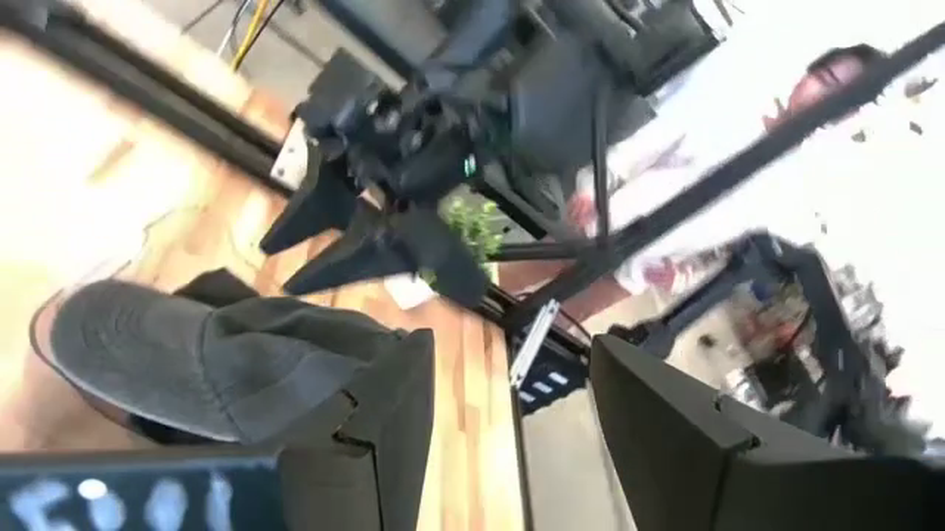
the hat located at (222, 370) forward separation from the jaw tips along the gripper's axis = 16 centimeters
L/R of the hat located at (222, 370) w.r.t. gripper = Left
